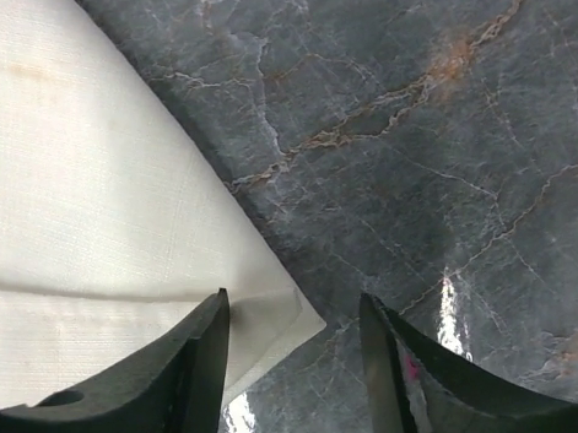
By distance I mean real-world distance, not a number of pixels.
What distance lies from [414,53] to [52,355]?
17.0 centimetres

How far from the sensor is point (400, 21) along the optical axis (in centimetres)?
15.6

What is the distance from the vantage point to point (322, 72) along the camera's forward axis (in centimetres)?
16.1

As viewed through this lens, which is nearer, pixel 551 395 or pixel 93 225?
pixel 551 395

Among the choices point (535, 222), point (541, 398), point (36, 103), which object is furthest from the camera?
point (36, 103)

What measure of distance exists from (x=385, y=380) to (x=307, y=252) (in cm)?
6.6

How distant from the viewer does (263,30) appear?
0.538 ft

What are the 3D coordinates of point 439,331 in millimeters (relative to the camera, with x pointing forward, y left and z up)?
(159, -51, -39)

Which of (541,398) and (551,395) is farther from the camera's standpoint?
(551,395)

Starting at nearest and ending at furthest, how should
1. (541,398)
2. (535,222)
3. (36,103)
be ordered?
(541,398) < (535,222) < (36,103)

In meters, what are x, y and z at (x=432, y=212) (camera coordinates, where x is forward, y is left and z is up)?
(0.157, -0.047, 0.001)

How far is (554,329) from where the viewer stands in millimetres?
152

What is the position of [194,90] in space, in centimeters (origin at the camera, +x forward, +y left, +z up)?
(17.0, 3.3, 4.4)

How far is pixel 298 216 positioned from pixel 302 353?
0.160 feet

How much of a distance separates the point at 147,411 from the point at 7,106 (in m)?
0.15

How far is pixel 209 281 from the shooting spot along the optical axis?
0.17m

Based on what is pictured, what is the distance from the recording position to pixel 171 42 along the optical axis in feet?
0.56

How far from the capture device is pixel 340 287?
6.48 inches

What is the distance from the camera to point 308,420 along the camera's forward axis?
0.17 m

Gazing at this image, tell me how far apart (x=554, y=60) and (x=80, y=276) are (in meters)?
0.18

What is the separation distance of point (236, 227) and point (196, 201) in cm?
1.6

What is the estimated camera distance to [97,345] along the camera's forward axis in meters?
0.18
